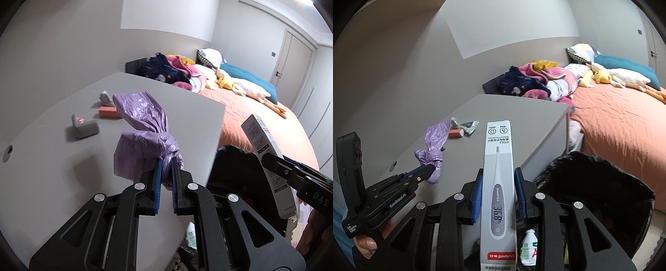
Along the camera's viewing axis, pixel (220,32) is 196.2cm out.
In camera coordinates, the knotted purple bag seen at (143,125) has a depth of 13.2cm.
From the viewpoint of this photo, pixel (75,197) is 14.7cm away.
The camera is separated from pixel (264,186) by 36.6cm.
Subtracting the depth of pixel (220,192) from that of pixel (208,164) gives -23.6cm.
